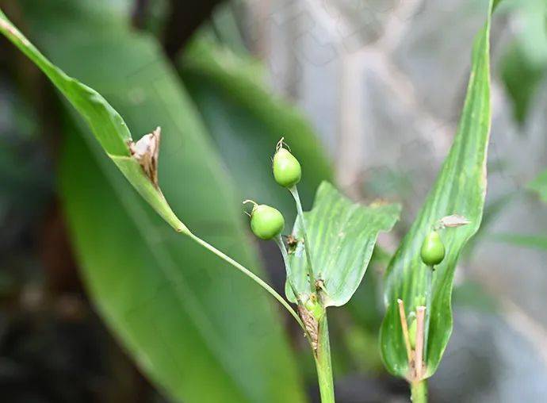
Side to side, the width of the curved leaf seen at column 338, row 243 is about 0.8 inches.
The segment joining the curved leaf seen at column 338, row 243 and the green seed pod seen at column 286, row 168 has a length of 1.5 inches.
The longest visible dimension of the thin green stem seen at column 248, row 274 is 1.4 inches.
